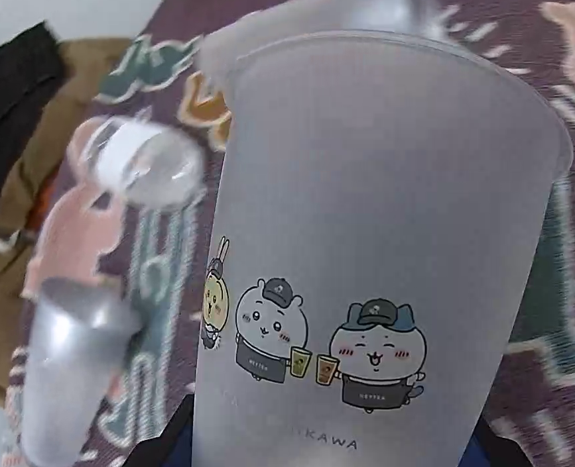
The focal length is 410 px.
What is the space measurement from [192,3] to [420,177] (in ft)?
1.619

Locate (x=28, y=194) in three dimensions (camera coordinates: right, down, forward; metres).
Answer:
(-0.390, -0.072, 0.527)

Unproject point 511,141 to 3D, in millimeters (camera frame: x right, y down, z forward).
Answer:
(45, -20, 73)

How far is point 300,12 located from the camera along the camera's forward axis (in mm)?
255

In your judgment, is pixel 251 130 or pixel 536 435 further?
pixel 536 435

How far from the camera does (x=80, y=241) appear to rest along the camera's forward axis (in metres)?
0.367

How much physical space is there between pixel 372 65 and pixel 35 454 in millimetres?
354

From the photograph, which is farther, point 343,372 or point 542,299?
point 542,299

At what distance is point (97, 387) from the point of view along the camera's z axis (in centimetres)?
27.7

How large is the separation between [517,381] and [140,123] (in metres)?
0.315

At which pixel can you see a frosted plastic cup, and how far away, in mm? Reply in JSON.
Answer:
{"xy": [361, 295], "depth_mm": 73}

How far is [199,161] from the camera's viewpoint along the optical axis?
0.326 meters

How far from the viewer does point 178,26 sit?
1.440ft

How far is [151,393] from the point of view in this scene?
0.900 ft

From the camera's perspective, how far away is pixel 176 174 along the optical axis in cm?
31.3

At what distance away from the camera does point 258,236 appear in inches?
3.21

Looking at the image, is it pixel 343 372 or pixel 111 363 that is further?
pixel 111 363

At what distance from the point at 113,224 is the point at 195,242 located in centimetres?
11.3
